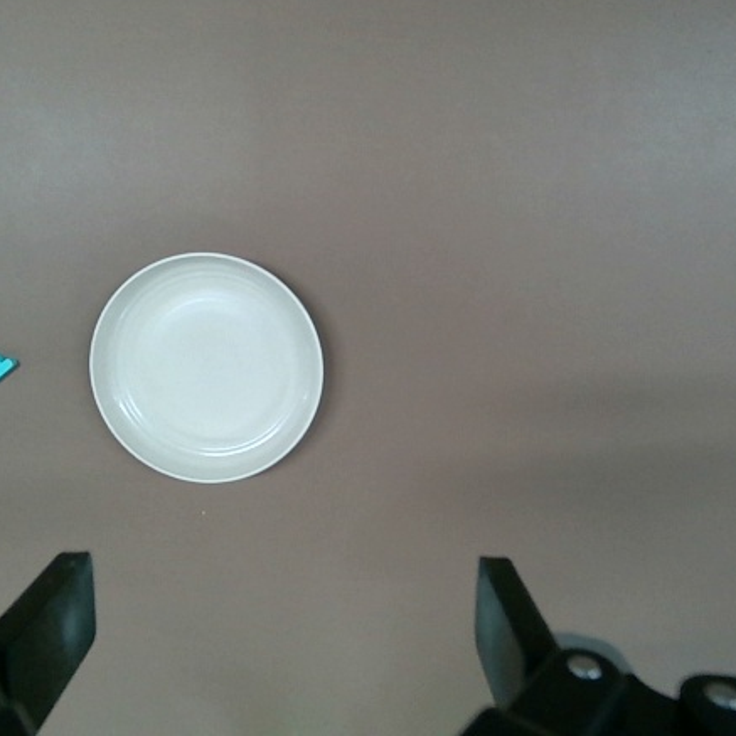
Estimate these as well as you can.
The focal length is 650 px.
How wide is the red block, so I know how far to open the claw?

The camera can't see the red block from here.

